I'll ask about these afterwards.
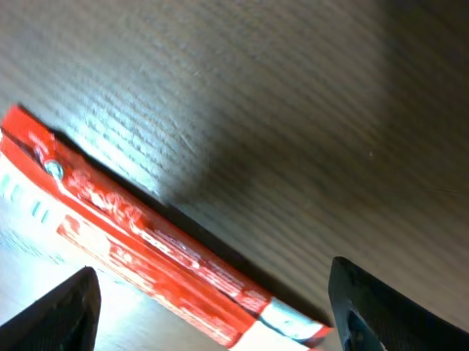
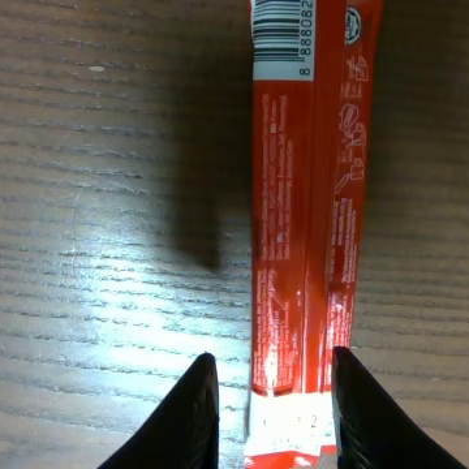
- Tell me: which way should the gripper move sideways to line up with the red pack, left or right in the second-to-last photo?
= left
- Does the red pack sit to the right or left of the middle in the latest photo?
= right
